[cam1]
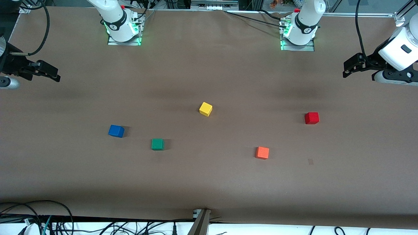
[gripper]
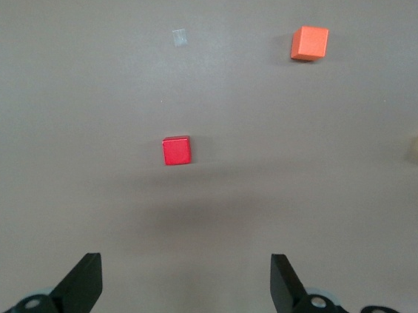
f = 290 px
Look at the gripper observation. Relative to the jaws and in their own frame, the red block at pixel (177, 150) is 4.3 centimetres left, 3.1 centimetres up and 38.3 centimetres forward.
